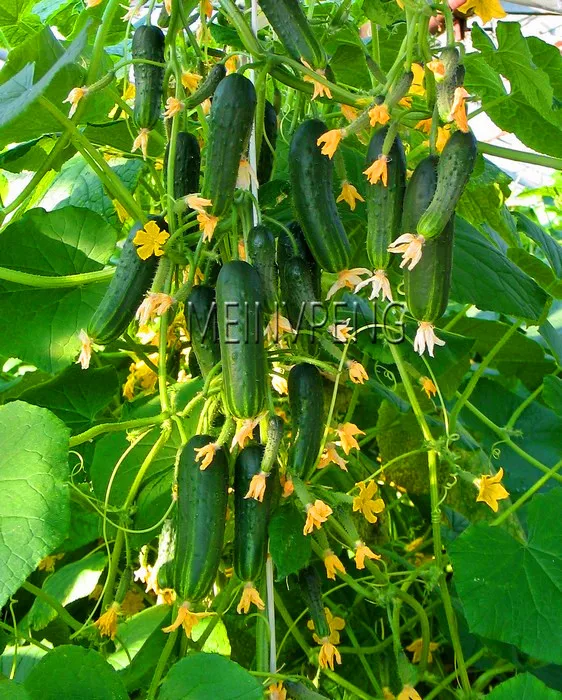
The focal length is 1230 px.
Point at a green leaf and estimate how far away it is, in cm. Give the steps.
Pixel: (492, 278)
Edges: (455, 245), (538, 319)
Span in the image = √((538 − 455)² + (319 − 245)²) = 111 px
True span ≈ 9.3 cm
Distance from the camera = focal length × true span ÷ span in the image = 1230 × 9.3 ÷ 111 = 103.1 cm
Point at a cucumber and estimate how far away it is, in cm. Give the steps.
Pixel: (200, 521)
Edges: (194, 601), (206, 435)
Span in the image = √((206 − 194)² + (601 − 435)²) = 166 px
True span ≈ 11.1 cm
Distance from the camera = focal length × true span ÷ span in the image = 1230 × 11.1 ÷ 166 = 82.2 cm
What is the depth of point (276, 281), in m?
0.843
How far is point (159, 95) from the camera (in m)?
0.883
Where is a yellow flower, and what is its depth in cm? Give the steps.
Pixel: (185, 620)
Edges: (162, 631), (212, 613)
Span in the image = √((212 − 162)² + (631 − 613)²) = 53 px
True span ≈ 3.6 cm
Distance from the camera = focal length × true span ÷ span in the image = 1230 × 3.6 ÷ 53 = 83.5 cm
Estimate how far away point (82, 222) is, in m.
1.110
